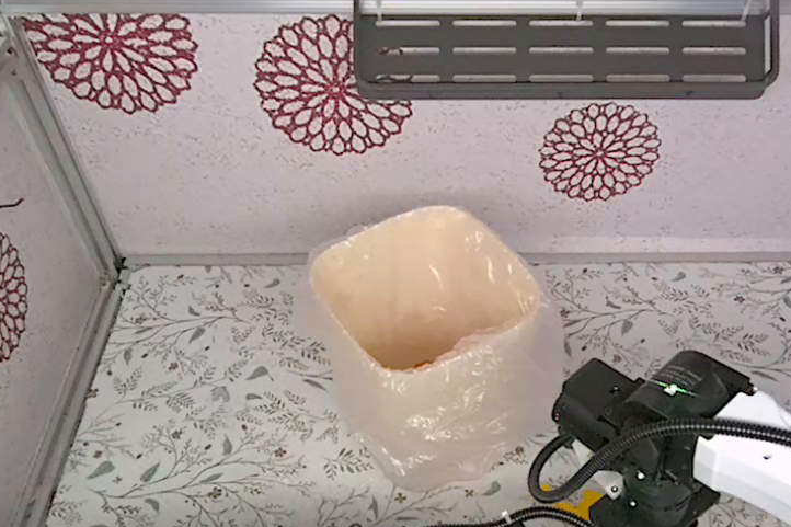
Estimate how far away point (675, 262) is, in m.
1.237
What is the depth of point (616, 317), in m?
1.177
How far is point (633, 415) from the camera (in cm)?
57.5
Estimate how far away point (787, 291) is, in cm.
120.5
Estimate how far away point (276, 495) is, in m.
0.993
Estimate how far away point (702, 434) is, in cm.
54.2
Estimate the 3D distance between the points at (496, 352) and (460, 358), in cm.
3.6
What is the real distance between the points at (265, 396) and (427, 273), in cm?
28.8
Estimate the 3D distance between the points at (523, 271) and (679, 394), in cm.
33.1
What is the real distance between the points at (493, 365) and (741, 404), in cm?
28.4
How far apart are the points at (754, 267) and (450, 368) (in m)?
0.654
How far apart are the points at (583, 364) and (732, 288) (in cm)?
63.5
